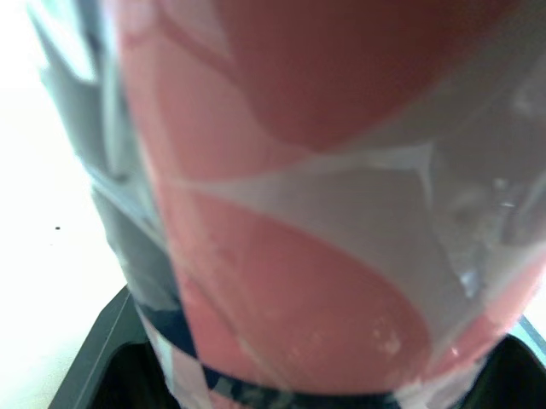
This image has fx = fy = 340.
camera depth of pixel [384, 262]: 52 millimetres
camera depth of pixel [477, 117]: 48 millimetres
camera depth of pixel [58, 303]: 109 millimetres
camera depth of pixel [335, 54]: 40 millimetres
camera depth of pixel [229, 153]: 48 millimetres
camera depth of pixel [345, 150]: 47 millimetres
